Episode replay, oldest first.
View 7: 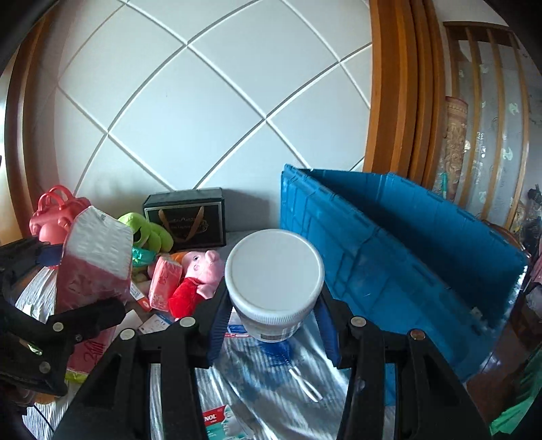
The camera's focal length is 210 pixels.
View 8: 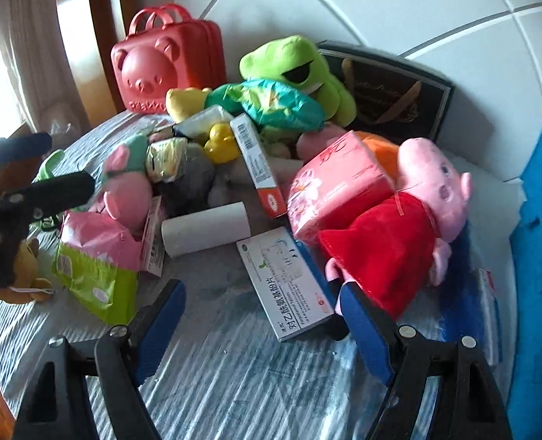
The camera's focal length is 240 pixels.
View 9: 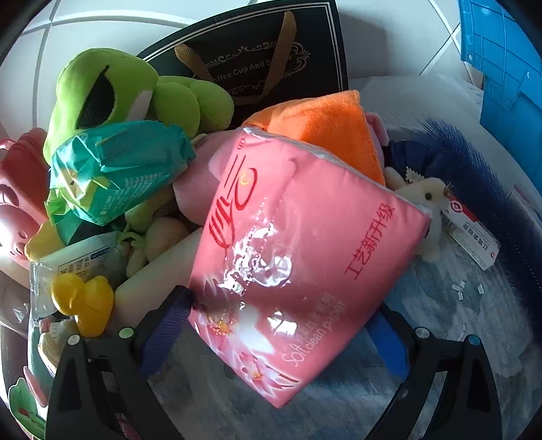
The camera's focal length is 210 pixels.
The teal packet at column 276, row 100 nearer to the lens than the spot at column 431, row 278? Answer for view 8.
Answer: No.
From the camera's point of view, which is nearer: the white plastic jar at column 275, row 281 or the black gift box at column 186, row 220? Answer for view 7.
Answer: The white plastic jar.
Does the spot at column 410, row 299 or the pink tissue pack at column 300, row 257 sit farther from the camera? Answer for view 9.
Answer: The spot at column 410, row 299.
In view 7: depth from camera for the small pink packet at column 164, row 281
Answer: Approx. 16.4 inches.
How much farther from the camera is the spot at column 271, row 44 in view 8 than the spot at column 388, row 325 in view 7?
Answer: 3.5 inches.
